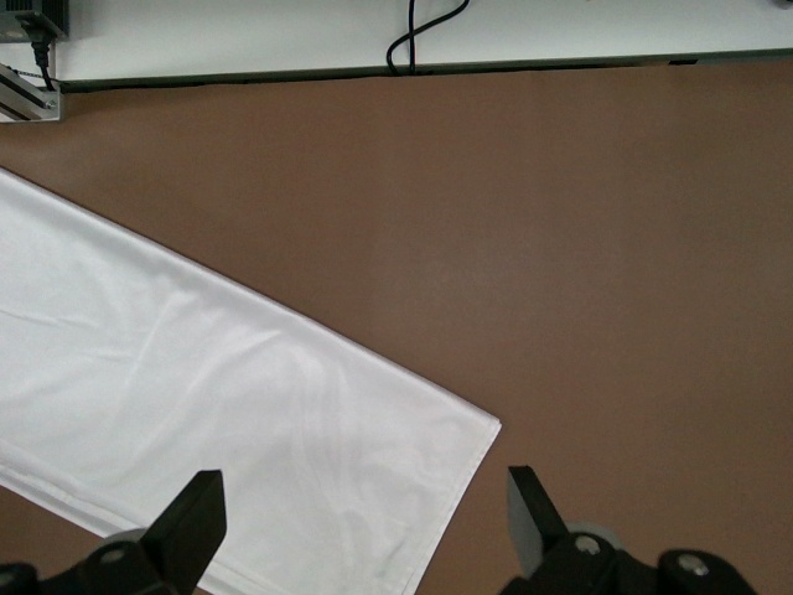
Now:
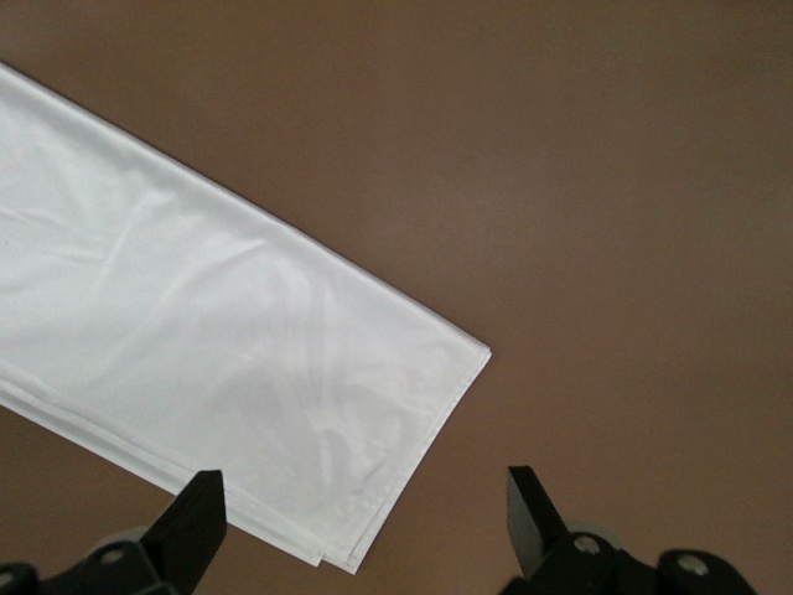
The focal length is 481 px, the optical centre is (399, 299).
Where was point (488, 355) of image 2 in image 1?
[498, 426]
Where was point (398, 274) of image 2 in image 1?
[406, 354]
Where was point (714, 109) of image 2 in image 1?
[684, 183]
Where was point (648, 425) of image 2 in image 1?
[666, 488]
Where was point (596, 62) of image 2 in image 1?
[571, 151]
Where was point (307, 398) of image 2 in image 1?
[326, 480]
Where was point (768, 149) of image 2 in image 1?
[741, 214]
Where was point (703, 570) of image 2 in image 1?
on the gripper
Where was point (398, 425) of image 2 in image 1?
[416, 503]
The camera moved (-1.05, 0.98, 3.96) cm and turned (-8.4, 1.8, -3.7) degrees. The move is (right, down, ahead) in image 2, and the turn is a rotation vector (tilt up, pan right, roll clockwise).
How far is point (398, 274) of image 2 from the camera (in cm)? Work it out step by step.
In image 1: (406, 354)
Lens distortion: small
Without the rotation = (406, 354) rotated by (8.4, -1.8, 3.7) degrees = (390, 283)
Parallax in y = 283 - 274 = 9 px, too small to triangulate
Depth ~ 58.6 cm
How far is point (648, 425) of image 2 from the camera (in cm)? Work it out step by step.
In image 1: (666, 488)
Lens distortion: small
Without the rotation = (666, 488) rotated by (8.4, -1.8, 3.7) degrees = (625, 423)
Parallax in x = 625 - 648 = -23 px
Pixels from centre = 625 - 399 = 226 px
Depth = (focal length * move right - pixels from centre * move ahead) / parallax = (481 * (-1.05) - 226 * 3.96) / (-23) = (-505.05 - 894.96) / (-23) = -1400.01 / (-23) = 60.9 cm
